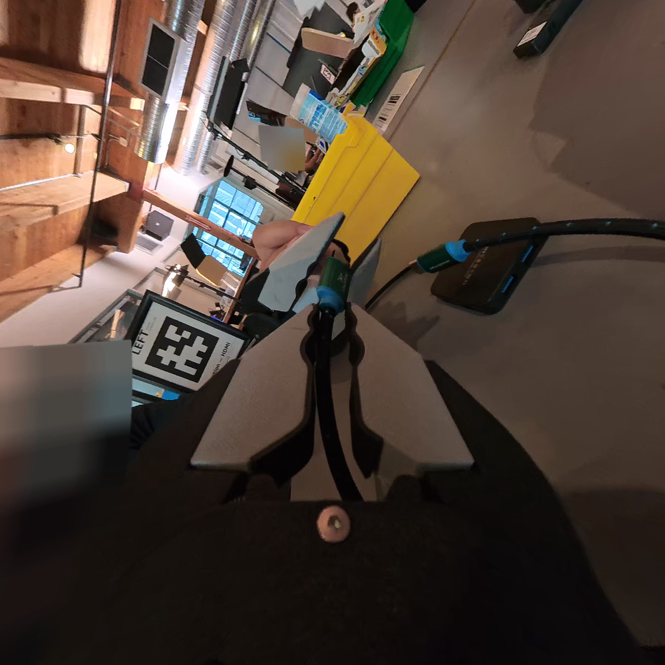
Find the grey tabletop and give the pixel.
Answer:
(539, 396)

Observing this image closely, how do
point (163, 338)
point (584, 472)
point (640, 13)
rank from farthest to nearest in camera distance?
point (163, 338), point (640, 13), point (584, 472)

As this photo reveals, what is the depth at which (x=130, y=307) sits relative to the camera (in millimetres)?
4630

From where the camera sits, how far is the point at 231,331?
0.820m

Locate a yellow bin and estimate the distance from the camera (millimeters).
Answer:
(360, 180), 350 millimeters

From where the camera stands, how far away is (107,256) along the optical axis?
4886 millimetres

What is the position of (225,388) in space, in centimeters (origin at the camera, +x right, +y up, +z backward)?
(-3.2, -1.7, -8.4)

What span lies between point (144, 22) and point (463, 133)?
5620 millimetres

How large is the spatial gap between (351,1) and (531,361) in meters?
7.199

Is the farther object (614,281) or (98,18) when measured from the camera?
(98,18)

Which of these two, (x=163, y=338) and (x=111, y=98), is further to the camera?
(x=111, y=98)

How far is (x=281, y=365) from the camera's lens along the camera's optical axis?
0.092 metres

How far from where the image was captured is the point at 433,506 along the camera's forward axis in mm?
52

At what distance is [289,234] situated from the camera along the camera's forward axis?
21.8 cm

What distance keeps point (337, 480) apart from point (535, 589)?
2.62 inches

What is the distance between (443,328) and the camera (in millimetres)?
210

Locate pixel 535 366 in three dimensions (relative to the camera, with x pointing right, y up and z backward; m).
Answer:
(0.103, -0.017, -0.141)

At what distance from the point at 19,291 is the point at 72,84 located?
8.302 feet

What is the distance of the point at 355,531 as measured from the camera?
4.9 cm
